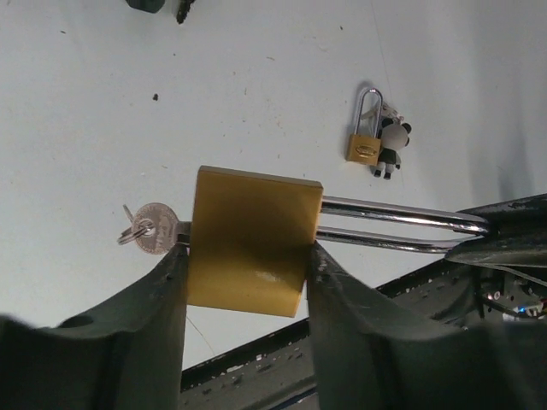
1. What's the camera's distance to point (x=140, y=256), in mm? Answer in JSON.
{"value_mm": 291}
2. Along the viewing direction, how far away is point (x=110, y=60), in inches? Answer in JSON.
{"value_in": 10.5}
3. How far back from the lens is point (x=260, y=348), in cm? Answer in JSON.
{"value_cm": 34.3}
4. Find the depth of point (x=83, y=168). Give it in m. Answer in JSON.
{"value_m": 0.267}
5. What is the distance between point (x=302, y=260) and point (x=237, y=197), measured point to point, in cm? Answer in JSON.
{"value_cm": 3.3}
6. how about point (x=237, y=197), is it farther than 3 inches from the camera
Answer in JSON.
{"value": true}
